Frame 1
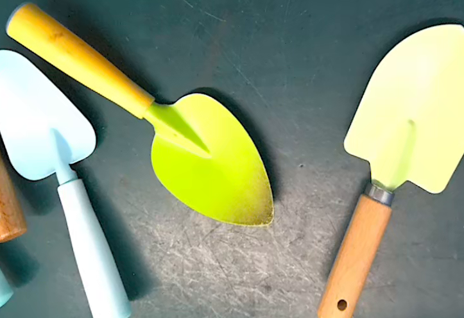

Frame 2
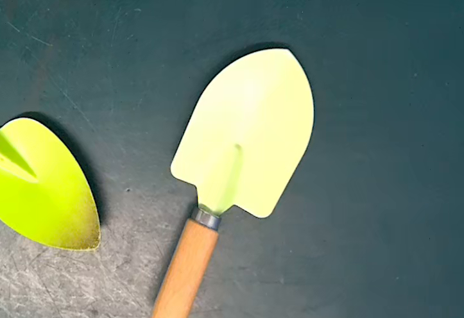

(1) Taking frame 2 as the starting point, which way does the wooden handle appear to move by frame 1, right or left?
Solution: right
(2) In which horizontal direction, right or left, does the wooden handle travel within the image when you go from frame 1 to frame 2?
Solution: left
